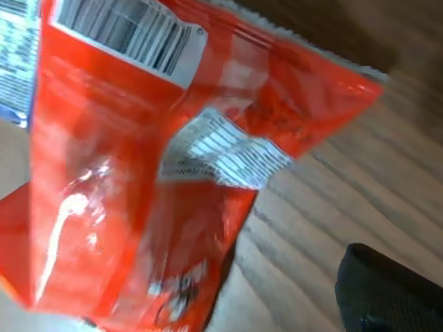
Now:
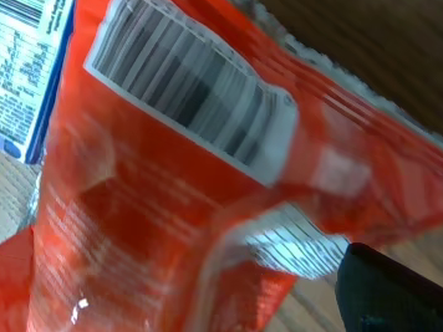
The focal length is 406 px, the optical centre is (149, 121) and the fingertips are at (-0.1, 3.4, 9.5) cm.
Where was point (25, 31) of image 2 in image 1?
[16, 21]
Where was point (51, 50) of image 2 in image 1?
[36, 32]
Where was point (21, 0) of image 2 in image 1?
out of view
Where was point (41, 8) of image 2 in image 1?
[26, 1]
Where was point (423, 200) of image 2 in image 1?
[323, 103]
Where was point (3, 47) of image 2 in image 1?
[0, 36]
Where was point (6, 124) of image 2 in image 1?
[9, 98]
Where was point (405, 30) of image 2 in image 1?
out of view
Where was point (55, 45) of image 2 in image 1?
[38, 27]
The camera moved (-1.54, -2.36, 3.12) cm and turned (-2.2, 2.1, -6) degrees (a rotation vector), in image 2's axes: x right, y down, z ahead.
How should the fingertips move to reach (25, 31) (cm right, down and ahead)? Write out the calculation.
In image 1: (16, 21)
Lens distortion: small
Without the rotation = (16, 21) rotated by (2.2, -2.1, 6) degrees = (10, -12)
Disparity in y = -12 - 31 = -43 px
Pixels from centre = -12 - 121 = -133 px
Depth = (focal length * move down - pixels from centre * move ahead) / disparity = (406 * (-2.36) - (-133) * 3.12) / (-43) = (-958.16 - (-414.96)) / (-43) = -543.2 / (-43) = 12.6 cm
Right of the camera = (x - centre x) * depth / focal length = (25 - 149) * 12.6 / 406 = -3.8 cm
Down from the camera = (y - centre y) * depth / focal length = (31 - 121) * 12.6 / 406 = -2.8 cm
Offset = (right, down, depth) - fingertips = (-3.8, -2.8, 12.6) - (-0.1, 3.4, 9.5) = (-3.7, -6.2, 3.1) cm
If I closed now, would that point be between the fingertips? no
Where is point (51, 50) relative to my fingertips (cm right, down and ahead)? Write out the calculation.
In image 1: (36, 32)
Lens distortion: small
Without the rotation = (36, 32) rotated by (2.2, -2.1, 6) degrees = (30, 2)
Disparity in y = 2 - 50 = -48 px
Pixels from centre = 2 - 121 = -119 px
Depth = (focal length * move down - pixels from centre * move ahead) / disparity = (406 * (-2.36) - (-119) * 3.12) / (-48) = (-958.16 - (-371.28)) / (-48) = -586.88 / (-48) = 12.2 cm
Right of the camera = (x - centre x) * depth / focal length = (51 - 149) * 12.2 / 406 = -2.9 cm
Down from the camera = (y - centre y) * depth / focal length = (50 - 121) * 12.2 / 406 = -2.1 cm
Offset = (right, down, depth) - fingertips = (-2.9, -2.1, 12.2) - (-0.1, 3.4, 9.5) = (-2.8, -5.5, 2.7) cm
If I closed now, would that point be between the fingertips? no
